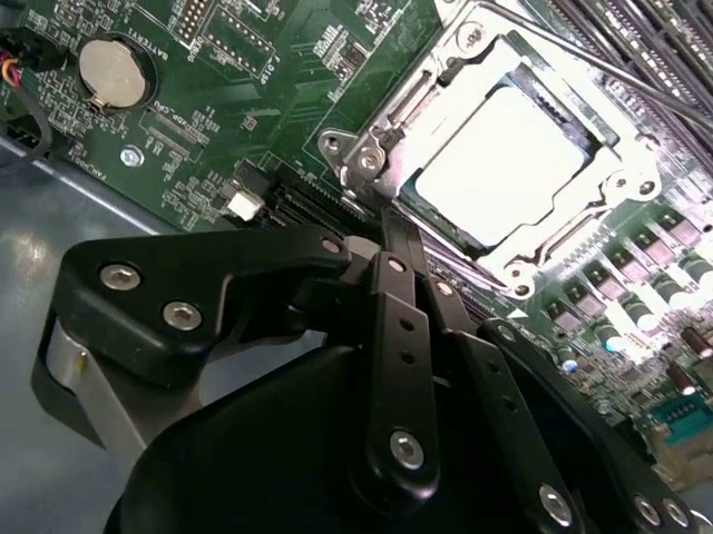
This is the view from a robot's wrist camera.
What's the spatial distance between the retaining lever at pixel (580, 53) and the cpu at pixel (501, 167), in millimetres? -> around 39 millimetres
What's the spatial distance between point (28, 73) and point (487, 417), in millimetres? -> around 168 millimetres
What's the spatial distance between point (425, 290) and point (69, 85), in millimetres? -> around 132 millimetres
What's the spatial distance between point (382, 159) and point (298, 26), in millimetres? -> around 47 millimetres
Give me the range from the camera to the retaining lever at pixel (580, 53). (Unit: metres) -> around 0.130 metres
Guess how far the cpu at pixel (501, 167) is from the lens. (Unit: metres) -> around 0.143 metres
